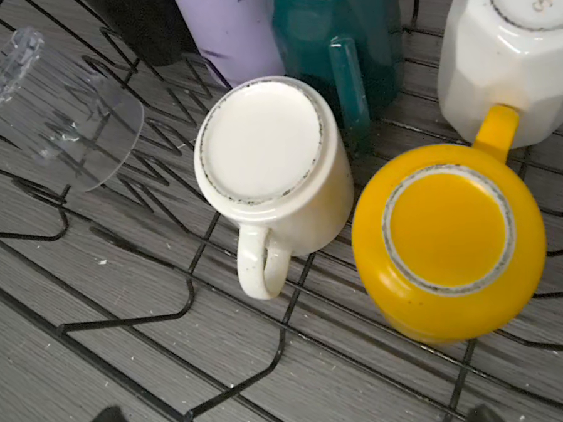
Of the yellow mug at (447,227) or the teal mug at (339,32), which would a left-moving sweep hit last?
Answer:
the teal mug
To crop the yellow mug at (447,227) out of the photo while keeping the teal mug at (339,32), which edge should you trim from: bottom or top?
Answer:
bottom
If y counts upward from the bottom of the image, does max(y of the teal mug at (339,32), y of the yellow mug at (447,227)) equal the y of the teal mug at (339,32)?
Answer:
yes
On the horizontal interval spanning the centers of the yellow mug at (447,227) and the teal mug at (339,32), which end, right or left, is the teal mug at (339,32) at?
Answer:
left
